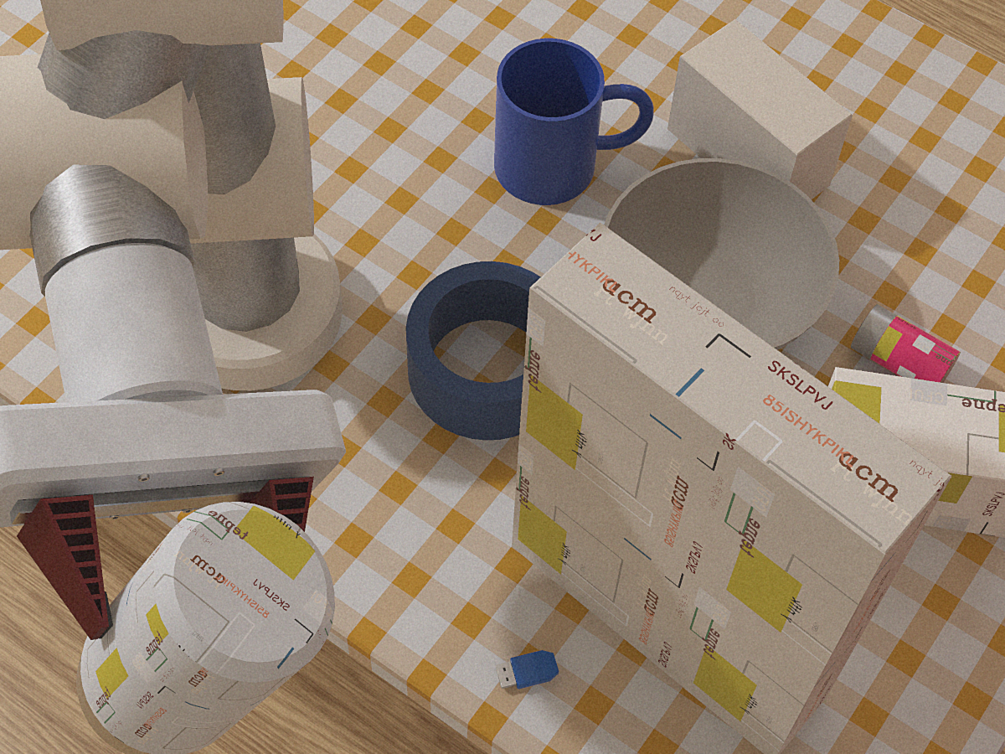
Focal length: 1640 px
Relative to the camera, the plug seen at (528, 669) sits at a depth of 0.952 m.
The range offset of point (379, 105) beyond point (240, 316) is 0.155 m.
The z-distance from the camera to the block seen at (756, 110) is 1.078 m.
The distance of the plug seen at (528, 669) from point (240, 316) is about 0.280 m.
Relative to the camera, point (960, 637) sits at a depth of 0.976 m.
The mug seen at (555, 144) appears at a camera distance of 1.074 m.
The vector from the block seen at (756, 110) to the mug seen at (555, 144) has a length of 0.134 m.
